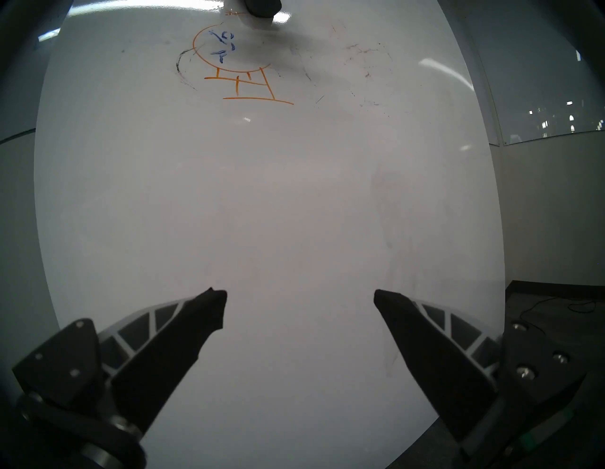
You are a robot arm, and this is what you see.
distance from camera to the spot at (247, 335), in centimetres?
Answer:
26.3 cm.
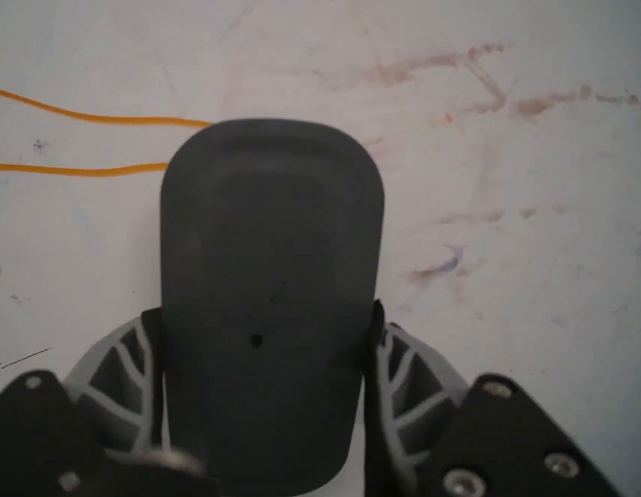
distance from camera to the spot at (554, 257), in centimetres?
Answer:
13.5 cm.
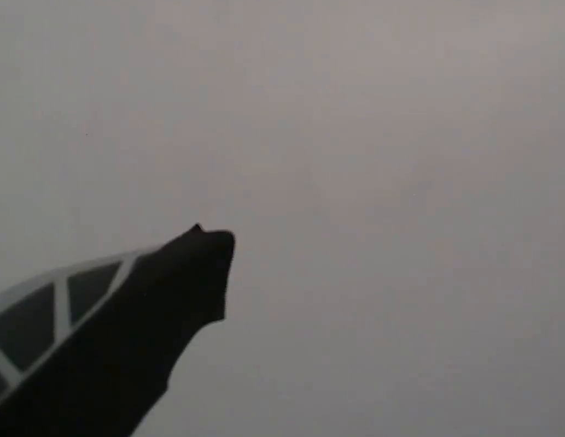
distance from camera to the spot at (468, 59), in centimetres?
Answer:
30.1 cm.
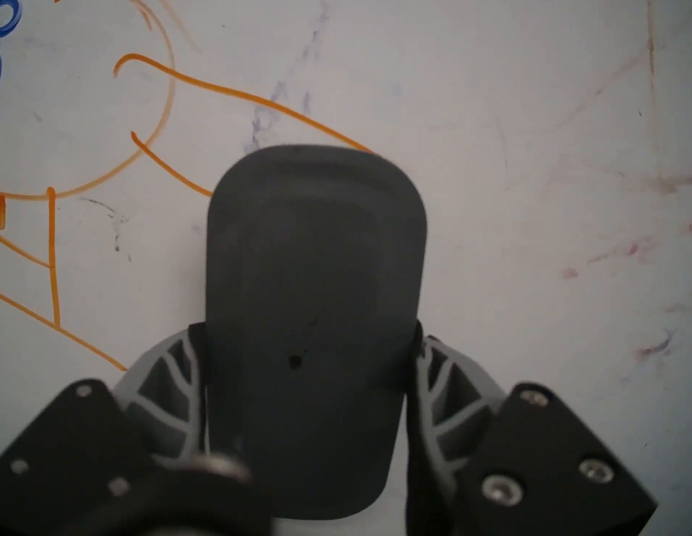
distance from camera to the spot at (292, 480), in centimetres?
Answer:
11.1 cm.
